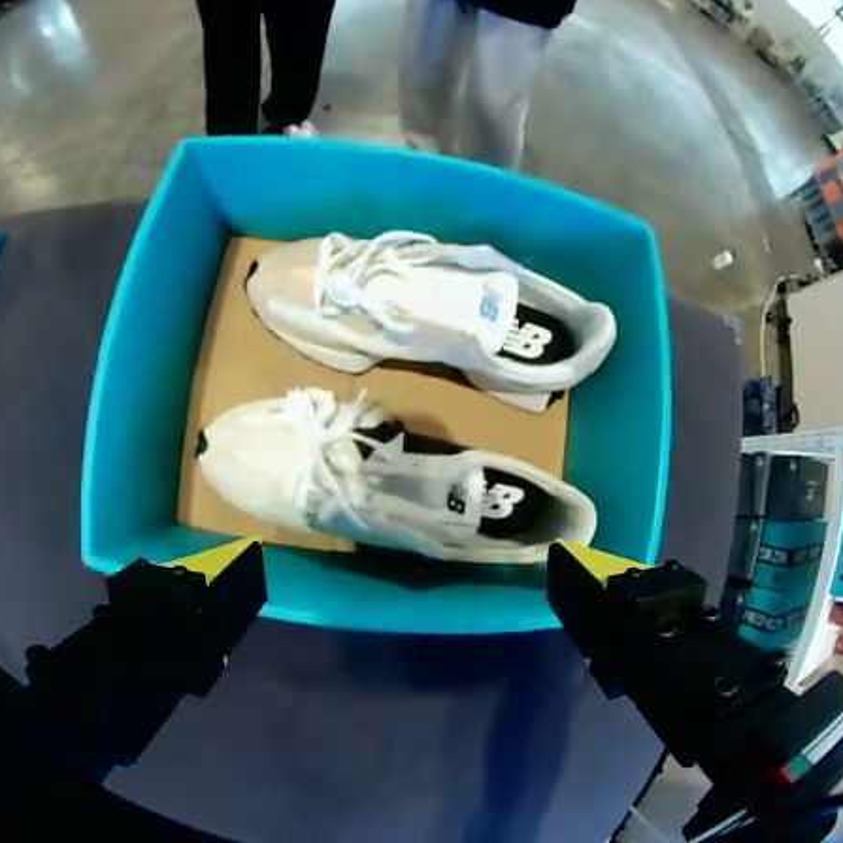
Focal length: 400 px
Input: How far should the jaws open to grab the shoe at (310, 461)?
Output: ~2.9 inches
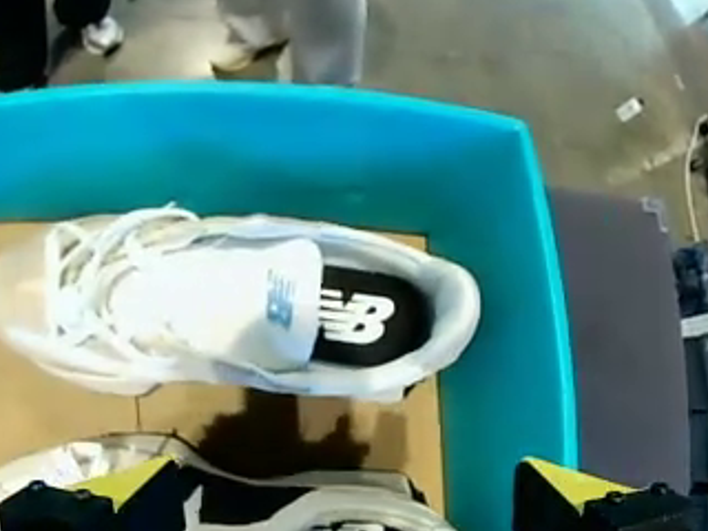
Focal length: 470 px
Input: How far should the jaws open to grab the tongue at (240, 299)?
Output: ~2.0 inches
